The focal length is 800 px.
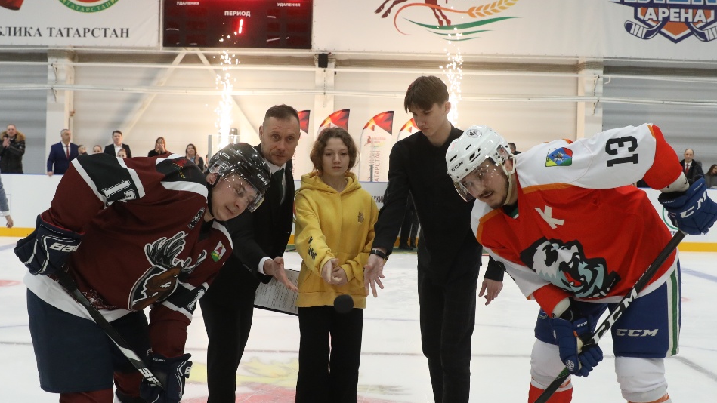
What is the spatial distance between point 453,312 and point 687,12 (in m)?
12.2

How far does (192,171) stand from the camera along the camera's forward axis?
2.06 meters

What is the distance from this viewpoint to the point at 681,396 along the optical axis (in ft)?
12.4

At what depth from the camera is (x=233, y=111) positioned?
14.3 metres

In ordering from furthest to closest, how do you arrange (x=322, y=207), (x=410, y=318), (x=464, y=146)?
1. (x=410, y=318)
2. (x=322, y=207)
3. (x=464, y=146)

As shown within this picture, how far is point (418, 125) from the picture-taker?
9.47 feet

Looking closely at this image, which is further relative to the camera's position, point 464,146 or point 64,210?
point 464,146

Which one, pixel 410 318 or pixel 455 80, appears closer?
pixel 410 318

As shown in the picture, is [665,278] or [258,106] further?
[258,106]

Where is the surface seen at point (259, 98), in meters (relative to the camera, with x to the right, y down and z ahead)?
(-1.79, -1.85, 14.42)

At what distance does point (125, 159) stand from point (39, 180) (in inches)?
386

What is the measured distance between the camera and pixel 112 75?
14409 millimetres

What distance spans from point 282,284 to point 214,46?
10.4 m

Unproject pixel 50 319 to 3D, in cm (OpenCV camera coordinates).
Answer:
(-77, 30, 196)

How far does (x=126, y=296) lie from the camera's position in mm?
2075

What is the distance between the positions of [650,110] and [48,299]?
14.3 metres

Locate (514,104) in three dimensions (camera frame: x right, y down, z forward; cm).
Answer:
(279, -173, 1455)

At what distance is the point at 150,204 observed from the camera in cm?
198

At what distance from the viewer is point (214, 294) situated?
2.73 meters

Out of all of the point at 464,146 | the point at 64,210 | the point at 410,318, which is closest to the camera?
the point at 64,210

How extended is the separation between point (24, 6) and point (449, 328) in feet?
40.6

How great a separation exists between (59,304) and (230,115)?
12.5 meters

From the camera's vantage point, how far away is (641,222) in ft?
7.43
